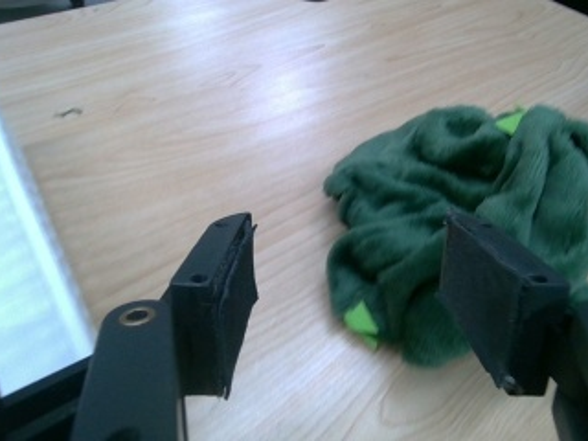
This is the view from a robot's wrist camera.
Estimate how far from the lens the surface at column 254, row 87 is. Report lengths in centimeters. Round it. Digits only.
34
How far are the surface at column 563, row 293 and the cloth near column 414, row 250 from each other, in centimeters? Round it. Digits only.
12
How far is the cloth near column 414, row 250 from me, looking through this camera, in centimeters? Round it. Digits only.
18
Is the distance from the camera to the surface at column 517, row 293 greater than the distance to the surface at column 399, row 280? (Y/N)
N.
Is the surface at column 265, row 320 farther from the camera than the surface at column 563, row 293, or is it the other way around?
surface at column 265, row 320
